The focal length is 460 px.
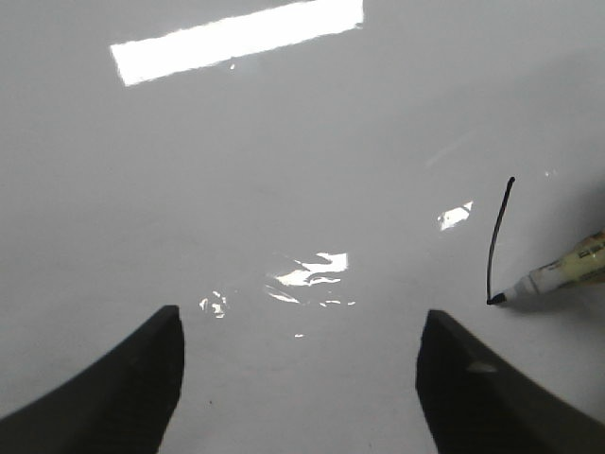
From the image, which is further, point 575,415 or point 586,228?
point 586,228

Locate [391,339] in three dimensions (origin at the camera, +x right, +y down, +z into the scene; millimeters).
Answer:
(49, 72, 256)

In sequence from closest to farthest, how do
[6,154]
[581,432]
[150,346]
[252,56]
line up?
[581,432] → [150,346] → [6,154] → [252,56]

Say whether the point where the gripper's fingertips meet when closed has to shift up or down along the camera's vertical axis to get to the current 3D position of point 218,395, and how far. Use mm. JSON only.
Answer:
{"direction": "down", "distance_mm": 59}

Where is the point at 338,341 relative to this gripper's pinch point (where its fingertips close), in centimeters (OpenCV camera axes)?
(1.9, 3.8, 13.2)

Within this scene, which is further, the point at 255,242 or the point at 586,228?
the point at 586,228

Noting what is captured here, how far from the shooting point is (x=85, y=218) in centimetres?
22.2

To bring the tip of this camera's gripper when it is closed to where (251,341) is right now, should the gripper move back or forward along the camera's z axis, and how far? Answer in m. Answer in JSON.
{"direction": "forward", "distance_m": 0.121}

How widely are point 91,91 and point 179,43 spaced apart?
0.163 feet

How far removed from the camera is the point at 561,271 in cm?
27.8

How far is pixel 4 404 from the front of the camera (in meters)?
0.207

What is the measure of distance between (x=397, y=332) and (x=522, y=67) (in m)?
0.180

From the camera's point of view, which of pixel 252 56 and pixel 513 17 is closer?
pixel 252 56

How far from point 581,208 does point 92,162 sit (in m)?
0.284

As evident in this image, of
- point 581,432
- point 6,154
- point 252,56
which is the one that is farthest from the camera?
point 252,56

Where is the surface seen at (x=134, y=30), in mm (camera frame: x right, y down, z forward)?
(-84, -89, 236)

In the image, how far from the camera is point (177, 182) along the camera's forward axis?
9.22 inches

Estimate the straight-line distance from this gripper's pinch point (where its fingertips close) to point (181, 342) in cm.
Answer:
2.9

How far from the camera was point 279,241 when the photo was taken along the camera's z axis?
24.5 centimetres

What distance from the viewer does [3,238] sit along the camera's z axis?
212mm

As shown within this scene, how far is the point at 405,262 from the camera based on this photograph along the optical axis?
0.861 ft

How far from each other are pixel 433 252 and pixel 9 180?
21.8cm

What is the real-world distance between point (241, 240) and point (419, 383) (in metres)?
0.141

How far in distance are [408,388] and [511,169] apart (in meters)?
0.143

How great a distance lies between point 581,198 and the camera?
11.58 inches

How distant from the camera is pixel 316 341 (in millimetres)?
245

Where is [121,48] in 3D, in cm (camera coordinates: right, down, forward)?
(-9.0, -7.9, 23.3)
